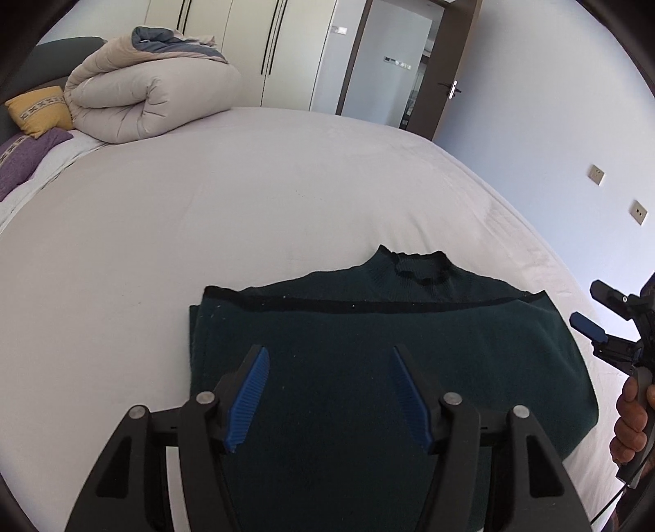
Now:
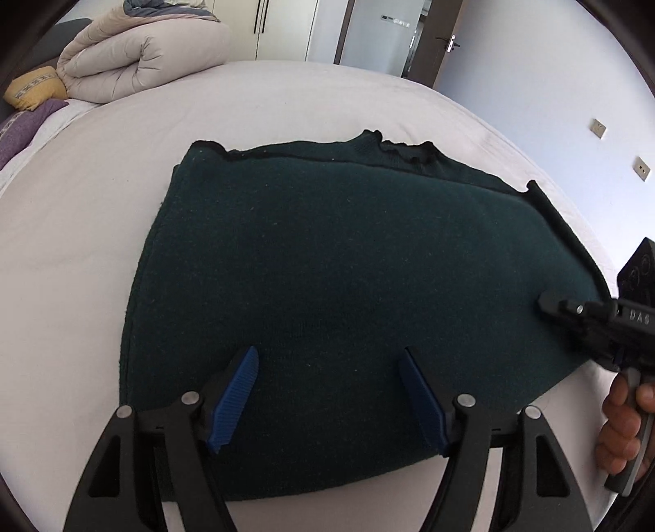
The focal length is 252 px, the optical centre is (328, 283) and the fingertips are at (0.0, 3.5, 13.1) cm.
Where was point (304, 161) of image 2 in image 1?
[325, 314]
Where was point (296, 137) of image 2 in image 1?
[312, 255]
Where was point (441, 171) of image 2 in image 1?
[451, 289]
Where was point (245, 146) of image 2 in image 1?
[262, 272]
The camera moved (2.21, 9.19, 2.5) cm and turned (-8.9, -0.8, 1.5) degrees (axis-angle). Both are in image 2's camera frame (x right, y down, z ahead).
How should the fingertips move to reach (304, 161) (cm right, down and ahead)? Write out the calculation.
Same point in image 1: (325, 314)
Lens distortion: too large to triangulate
Estimated depth ≈ 18.7 cm
Right of the camera ≈ -1.9 cm
Down from the camera ≈ -10.0 cm
From the fingertips = (right, down, depth) − fingertips = (-1.9, -10.0, 18.7) − (0.0, 3.5, 13.1) = (-1.9, -13.5, 5.6) cm
Between the fingers? no
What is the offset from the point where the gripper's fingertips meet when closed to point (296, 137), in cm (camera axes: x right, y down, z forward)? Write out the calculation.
Same point in image 1: (312, 255)
Lens distortion: too large to triangulate
Estimated depth ≈ 25.4 cm
Right of the camera ≈ -3.6 cm
Down from the camera ≈ -16.9 cm
From the fingertips = (right, down, depth) − fingertips = (-3.6, -16.9, 25.4) − (0.0, 3.5, 13.1) = (-3.6, -20.4, 12.3) cm
Between the fingers? no
